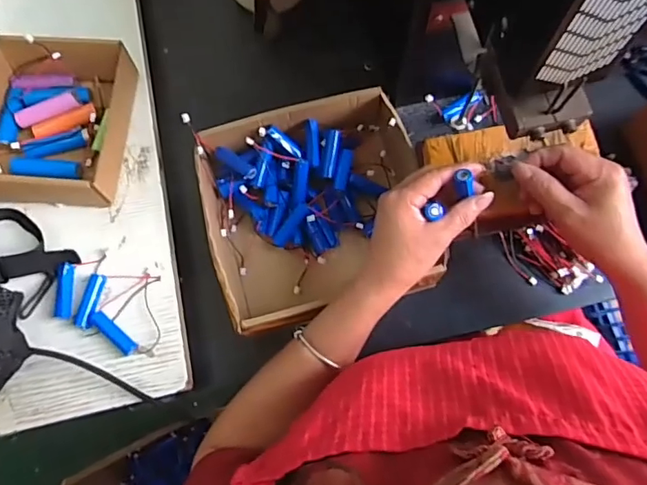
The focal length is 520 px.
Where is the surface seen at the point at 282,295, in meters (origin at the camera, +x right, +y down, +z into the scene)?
(-0.042, 0.053, 0.528)

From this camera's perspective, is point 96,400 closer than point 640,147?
Yes

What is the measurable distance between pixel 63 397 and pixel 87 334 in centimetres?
5.7

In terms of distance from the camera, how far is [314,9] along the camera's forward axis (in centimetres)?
67.5

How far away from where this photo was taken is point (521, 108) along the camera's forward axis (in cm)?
36.1

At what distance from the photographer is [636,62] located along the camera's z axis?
57.9 cm

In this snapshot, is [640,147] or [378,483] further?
[640,147]

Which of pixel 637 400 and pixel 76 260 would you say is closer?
pixel 637 400

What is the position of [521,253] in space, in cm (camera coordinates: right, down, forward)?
(20.1, 1.1, 52.4)

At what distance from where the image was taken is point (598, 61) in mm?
317

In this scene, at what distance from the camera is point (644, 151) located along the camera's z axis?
0.529 metres

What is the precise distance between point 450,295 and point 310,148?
0.207 metres

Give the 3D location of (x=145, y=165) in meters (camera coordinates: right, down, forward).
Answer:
(-0.185, -0.080, 0.536)

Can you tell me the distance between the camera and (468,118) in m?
0.573

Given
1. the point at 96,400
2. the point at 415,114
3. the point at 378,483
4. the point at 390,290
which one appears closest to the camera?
the point at 378,483

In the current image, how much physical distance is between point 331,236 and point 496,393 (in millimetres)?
255

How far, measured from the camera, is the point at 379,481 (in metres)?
0.281

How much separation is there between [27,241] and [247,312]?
0.236m

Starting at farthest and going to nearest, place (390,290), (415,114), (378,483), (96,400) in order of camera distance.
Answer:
(415,114) > (96,400) > (390,290) > (378,483)

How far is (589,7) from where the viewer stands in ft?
0.854

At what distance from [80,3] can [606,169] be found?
1.903ft

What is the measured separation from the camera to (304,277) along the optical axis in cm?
52.3

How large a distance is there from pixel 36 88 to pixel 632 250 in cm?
57.6
